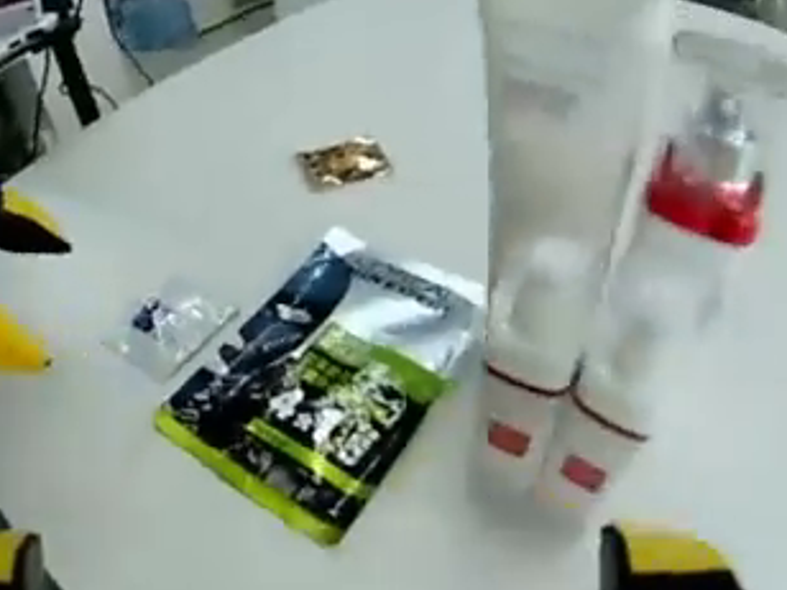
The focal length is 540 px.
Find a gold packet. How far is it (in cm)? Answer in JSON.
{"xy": [351, 162], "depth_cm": 39.9}
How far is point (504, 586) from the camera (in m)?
0.17
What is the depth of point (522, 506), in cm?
18.9
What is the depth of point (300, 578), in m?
0.19
